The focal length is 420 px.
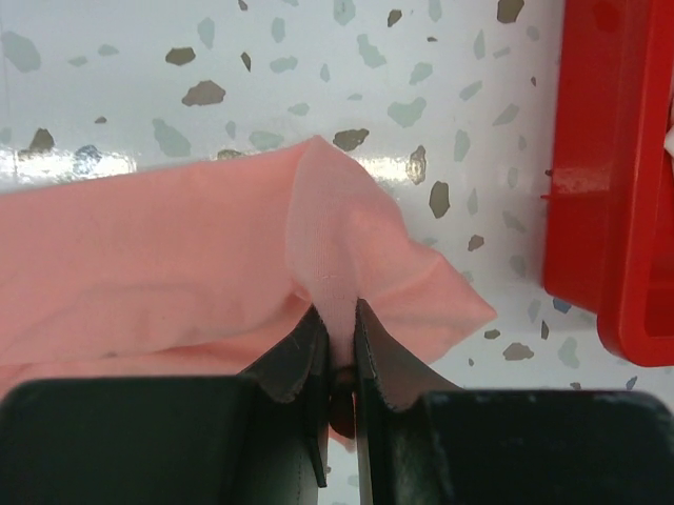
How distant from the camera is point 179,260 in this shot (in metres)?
0.202

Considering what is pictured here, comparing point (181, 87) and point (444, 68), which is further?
point (444, 68)

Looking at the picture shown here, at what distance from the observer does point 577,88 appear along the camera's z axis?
217 millimetres

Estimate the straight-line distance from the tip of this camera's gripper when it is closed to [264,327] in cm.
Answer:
7.4

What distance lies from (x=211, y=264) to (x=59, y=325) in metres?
0.077

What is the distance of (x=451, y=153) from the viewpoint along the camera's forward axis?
23.2 cm

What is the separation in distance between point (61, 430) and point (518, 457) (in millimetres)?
35

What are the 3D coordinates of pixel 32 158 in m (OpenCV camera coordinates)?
(-0.149, -0.048, 0.194)

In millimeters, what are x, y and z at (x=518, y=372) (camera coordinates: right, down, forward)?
(109, 72, 259)

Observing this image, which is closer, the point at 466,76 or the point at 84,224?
the point at 84,224

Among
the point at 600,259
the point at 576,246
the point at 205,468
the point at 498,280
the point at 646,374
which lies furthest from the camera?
the point at 646,374

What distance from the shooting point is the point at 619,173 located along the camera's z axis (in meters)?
0.173

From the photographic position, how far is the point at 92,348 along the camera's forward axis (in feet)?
0.657

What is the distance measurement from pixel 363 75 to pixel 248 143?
0.071 metres

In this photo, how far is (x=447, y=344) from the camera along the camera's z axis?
0.713 feet

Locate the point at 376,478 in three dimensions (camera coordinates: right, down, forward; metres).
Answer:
(0.005, 0.034, 0.064)

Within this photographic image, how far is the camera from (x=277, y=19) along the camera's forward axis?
20.6cm

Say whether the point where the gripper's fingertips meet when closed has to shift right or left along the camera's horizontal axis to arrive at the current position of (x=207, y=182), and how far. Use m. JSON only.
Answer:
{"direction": "left", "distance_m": 0.066}

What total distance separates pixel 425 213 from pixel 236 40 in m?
0.133

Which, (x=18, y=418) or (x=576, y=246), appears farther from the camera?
(x=576, y=246)

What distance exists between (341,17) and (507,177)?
126 mm

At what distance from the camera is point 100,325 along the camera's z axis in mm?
199

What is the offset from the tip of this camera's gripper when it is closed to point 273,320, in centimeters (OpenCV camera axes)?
(-3.5, 1.3, 5.9)

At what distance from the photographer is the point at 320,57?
0.212m

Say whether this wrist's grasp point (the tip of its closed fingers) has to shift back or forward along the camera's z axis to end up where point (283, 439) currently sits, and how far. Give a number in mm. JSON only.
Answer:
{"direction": "back", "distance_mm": 98}

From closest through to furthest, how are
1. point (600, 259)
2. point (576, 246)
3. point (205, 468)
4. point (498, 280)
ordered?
point (205, 468)
point (600, 259)
point (576, 246)
point (498, 280)

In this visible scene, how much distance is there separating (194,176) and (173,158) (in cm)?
1.7
